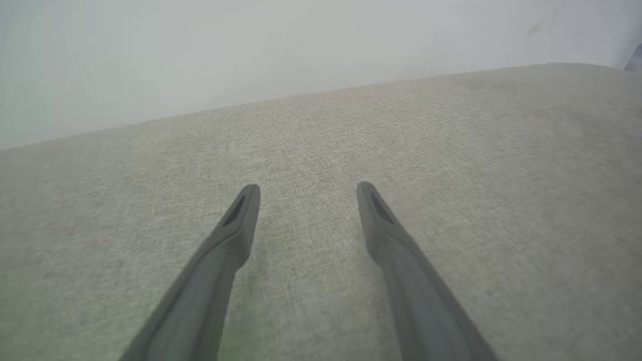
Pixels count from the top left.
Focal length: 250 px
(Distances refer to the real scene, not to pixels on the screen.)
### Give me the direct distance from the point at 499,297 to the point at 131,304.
The distance is about 14.8 centimeters.

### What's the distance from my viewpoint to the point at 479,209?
I'd say 12.9 centimeters.

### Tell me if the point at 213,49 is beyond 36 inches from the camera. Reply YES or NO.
NO.

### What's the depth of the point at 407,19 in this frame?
That's 47.2 centimeters.

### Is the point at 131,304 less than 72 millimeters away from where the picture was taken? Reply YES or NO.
NO.

